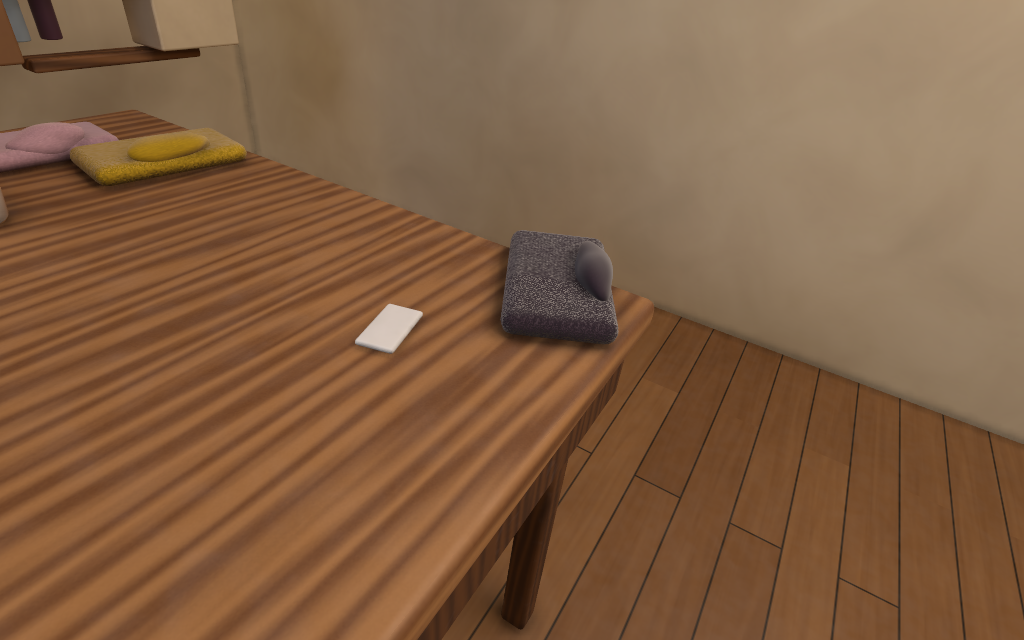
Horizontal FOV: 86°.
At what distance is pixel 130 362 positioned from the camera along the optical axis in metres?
0.593

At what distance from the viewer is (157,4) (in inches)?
71.30

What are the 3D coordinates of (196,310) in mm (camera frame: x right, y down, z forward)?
(-389, -12, 679)

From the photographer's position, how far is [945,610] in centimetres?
137.0

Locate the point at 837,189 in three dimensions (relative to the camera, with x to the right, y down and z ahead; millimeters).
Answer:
(1095, -439, 1855)

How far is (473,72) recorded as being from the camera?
2.365m

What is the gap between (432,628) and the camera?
51.4 centimetres

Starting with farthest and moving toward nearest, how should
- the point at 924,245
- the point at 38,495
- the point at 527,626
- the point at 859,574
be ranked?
the point at 924,245 → the point at 859,574 → the point at 527,626 → the point at 38,495

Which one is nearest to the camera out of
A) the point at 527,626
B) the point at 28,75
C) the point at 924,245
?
the point at 527,626

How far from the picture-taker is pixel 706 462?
1697mm

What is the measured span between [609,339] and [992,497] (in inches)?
69.53

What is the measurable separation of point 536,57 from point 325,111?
130.8 cm

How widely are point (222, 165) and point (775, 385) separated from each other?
1900mm

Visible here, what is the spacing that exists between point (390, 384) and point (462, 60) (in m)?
2.125

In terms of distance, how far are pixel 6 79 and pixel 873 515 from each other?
354.8 centimetres

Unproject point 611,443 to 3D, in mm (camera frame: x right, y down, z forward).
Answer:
(311, 386, 1724)

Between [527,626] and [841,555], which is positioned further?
[841,555]

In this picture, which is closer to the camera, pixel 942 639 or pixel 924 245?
pixel 942 639

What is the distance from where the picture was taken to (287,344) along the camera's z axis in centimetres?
64.3

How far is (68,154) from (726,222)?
195.5 cm

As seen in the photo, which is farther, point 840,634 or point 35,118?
point 35,118

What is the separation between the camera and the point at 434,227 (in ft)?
3.057

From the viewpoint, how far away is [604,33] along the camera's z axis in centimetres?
201.7
